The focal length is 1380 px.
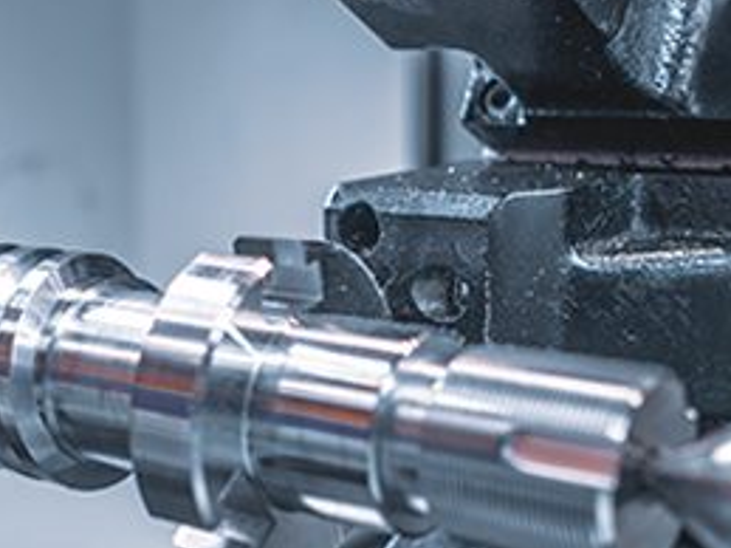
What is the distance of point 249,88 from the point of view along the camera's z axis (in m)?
1.89

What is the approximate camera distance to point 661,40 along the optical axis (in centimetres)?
64

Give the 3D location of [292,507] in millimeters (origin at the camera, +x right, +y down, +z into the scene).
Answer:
(-27, 84, 508)

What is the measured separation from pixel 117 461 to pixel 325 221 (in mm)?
153

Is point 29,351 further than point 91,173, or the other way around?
point 91,173

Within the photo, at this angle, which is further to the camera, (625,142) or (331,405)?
(625,142)

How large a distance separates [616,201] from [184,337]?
0.23 metres

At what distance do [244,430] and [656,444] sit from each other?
0.14 m

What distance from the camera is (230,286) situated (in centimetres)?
52

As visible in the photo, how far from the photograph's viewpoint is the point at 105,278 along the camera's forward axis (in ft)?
1.95

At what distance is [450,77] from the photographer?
5.63 ft

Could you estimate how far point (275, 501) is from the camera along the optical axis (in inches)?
20.0

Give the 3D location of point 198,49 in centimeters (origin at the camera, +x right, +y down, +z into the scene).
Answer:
(-23, -32, 194)

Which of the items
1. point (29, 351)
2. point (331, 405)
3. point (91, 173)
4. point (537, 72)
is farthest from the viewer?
point (91, 173)

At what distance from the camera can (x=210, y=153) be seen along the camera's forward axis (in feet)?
6.41

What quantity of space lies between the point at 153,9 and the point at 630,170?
1.40m

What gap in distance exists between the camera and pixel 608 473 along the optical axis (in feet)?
1.31

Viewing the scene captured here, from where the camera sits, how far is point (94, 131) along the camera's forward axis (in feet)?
6.44

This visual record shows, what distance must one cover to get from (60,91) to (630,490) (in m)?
1.60

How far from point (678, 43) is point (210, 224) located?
4.51 ft

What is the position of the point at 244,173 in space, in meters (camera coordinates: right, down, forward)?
(-0.17, -0.14, 1.92)

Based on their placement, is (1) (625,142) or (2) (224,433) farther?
(1) (625,142)

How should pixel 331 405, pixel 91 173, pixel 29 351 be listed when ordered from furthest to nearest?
1. pixel 91 173
2. pixel 29 351
3. pixel 331 405
